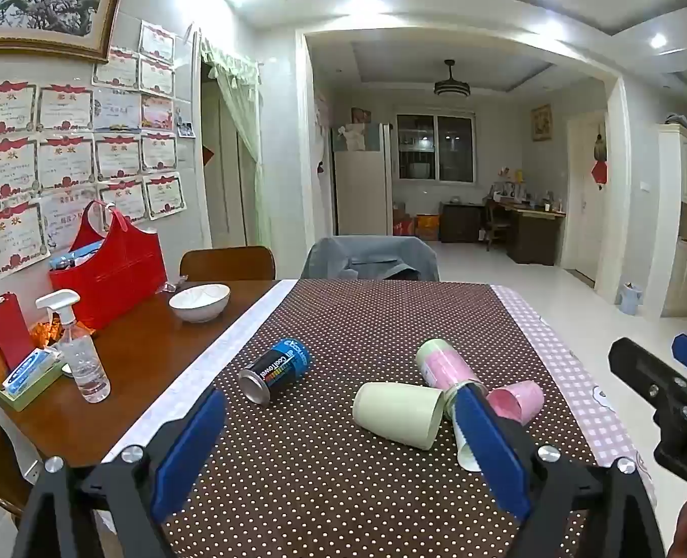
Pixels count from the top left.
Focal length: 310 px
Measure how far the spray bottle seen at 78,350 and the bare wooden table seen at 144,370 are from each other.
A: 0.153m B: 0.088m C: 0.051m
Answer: A
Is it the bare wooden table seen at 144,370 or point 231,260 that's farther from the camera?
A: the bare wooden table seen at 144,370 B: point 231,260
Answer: B
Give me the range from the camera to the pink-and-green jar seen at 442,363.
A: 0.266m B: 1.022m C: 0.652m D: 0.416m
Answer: D
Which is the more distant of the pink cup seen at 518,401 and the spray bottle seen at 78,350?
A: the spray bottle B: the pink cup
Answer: A
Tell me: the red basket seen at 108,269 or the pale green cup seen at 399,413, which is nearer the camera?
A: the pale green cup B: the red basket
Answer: A
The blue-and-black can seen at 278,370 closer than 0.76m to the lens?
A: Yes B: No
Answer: A
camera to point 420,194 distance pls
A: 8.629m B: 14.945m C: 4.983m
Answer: C
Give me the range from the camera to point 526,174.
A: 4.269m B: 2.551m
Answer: A
